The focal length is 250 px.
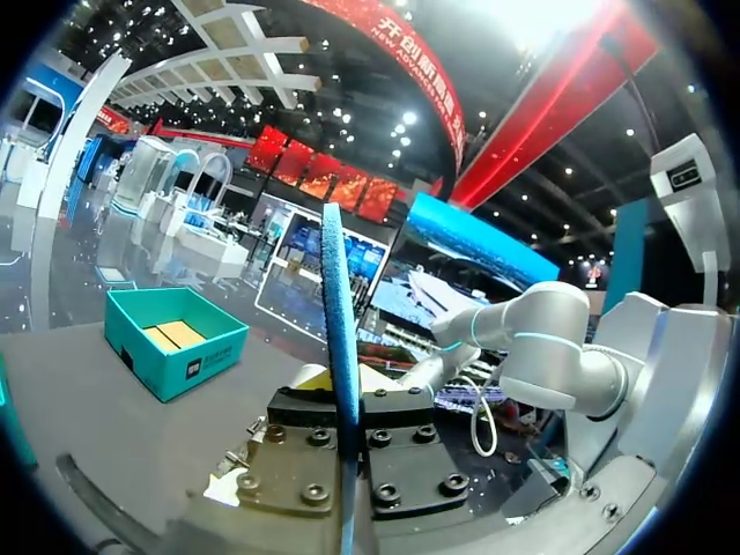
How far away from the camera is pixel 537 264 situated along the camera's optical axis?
2245 millimetres

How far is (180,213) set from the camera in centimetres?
453.4

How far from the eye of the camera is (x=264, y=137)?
20.169ft

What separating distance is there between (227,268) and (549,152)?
7259mm

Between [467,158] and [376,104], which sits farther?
[467,158]

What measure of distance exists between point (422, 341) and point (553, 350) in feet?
7.096

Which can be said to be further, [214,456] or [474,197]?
[474,197]

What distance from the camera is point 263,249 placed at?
5828 mm

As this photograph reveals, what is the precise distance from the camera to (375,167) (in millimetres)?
6584

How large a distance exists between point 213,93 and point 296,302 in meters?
7.346

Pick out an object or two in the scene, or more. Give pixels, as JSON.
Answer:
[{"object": "insole", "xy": [338, 301]}]

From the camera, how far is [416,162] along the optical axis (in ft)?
19.694

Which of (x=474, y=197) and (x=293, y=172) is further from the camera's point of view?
(x=293, y=172)

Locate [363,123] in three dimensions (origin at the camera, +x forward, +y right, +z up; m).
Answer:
(5.367, 0.041, 3.915)

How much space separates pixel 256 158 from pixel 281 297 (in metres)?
4.360

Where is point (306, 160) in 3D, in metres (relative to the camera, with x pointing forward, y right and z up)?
(6.308, -1.569, 3.326)

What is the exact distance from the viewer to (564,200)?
415.8 centimetres

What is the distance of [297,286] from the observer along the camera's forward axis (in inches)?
213.41
